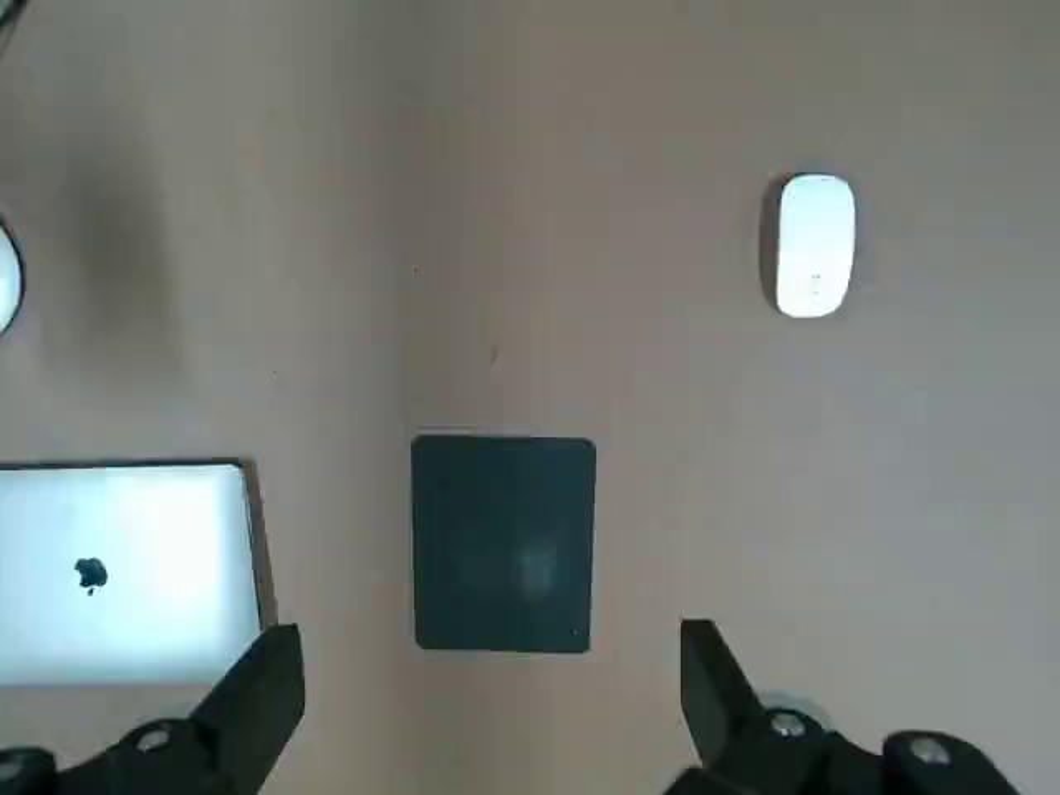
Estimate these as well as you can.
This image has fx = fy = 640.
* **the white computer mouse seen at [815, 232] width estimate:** 60 millimeters
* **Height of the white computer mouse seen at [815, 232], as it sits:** 20 millimeters
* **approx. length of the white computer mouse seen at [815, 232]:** 112 millimeters
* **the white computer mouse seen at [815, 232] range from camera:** 506 millimeters
